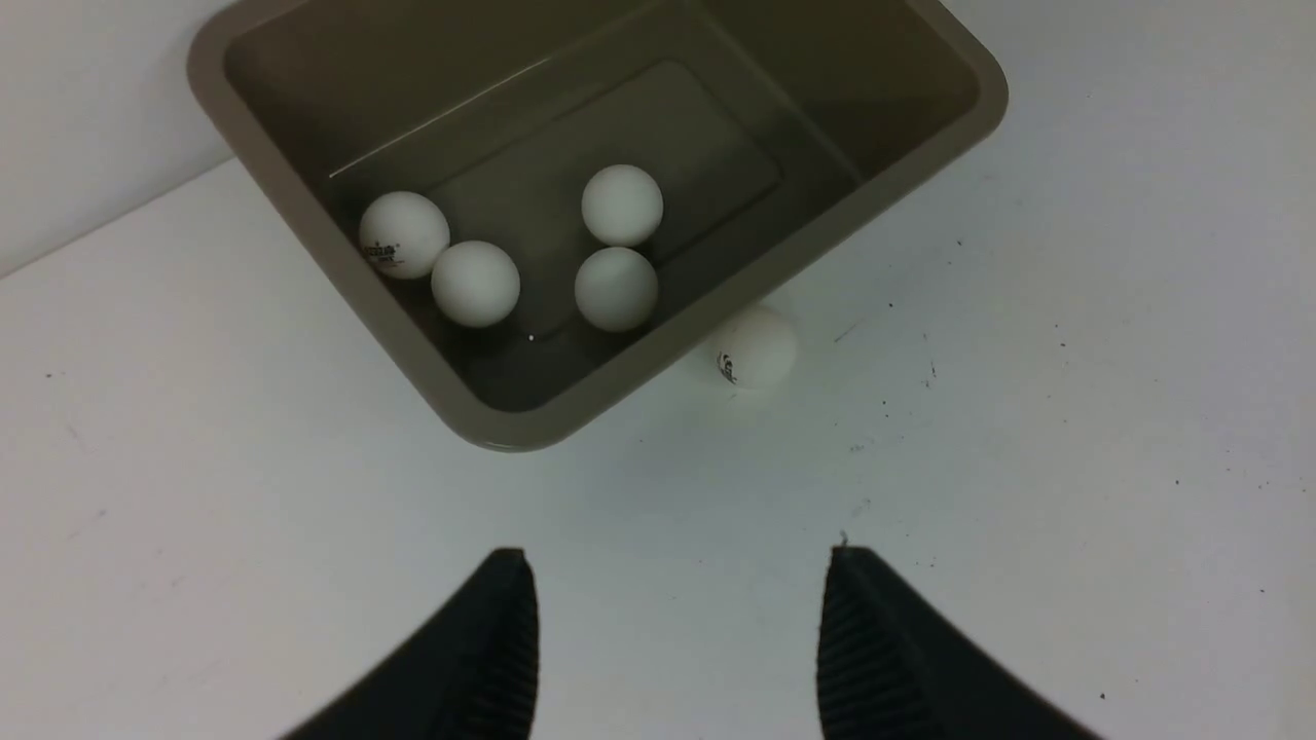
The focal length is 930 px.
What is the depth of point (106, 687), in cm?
35.9
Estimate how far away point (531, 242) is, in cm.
46.8
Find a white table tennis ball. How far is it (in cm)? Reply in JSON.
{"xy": [404, 232], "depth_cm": 41.0}
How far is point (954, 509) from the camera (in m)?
0.451
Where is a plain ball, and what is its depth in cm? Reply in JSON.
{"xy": [477, 279], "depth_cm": 41.7}
